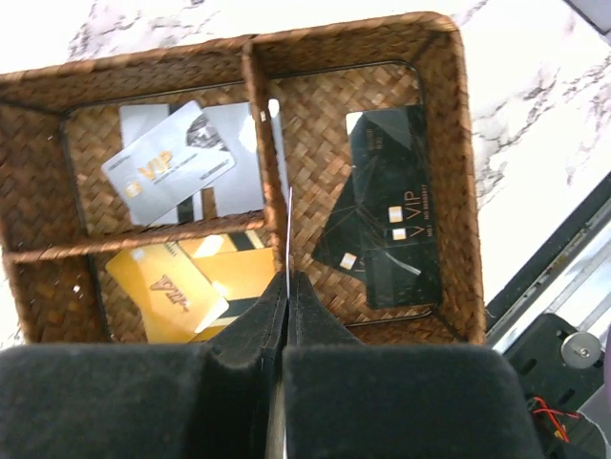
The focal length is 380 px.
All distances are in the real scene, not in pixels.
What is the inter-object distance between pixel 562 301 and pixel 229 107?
290 millimetres

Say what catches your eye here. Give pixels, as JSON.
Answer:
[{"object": "thin pale card", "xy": [289, 230]}]

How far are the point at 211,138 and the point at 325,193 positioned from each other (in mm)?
90

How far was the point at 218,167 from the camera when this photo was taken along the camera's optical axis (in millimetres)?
270

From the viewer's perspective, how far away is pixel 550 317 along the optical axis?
288mm

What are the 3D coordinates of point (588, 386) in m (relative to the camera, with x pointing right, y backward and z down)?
(0.219, -0.290, 0.121)

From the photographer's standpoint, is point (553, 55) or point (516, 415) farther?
point (553, 55)

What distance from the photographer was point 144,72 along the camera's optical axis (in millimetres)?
209

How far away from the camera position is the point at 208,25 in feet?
0.853

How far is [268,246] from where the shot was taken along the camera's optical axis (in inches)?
10.97

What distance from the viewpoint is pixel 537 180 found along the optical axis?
0.273 meters

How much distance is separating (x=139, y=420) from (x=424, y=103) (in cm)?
26.7

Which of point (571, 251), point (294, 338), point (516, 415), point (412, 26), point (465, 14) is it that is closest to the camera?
point (516, 415)

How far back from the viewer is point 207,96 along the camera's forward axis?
0.865ft

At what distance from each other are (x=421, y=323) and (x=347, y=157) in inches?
5.12

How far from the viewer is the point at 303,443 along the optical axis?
0.028 meters

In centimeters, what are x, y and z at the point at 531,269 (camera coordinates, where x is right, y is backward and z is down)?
(17.0, -28.4, 2.9)

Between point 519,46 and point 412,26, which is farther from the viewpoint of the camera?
point 519,46
